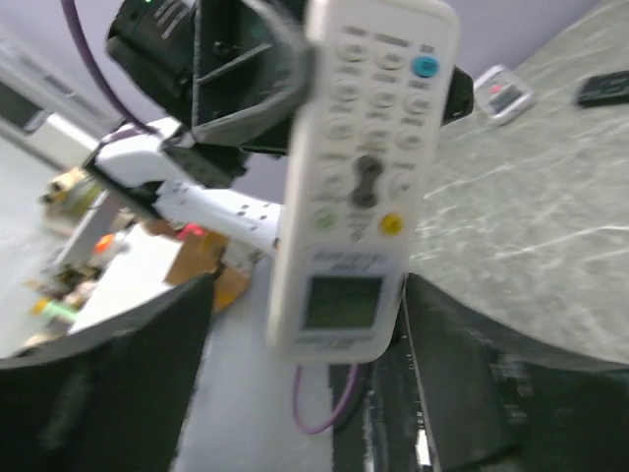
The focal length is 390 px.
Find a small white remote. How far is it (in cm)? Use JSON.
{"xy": [364, 138], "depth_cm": 12.2}
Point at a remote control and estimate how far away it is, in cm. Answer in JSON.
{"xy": [607, 88], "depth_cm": 40.7}
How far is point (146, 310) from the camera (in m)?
0.104
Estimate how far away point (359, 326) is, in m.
0.146
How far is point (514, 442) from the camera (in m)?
0.065
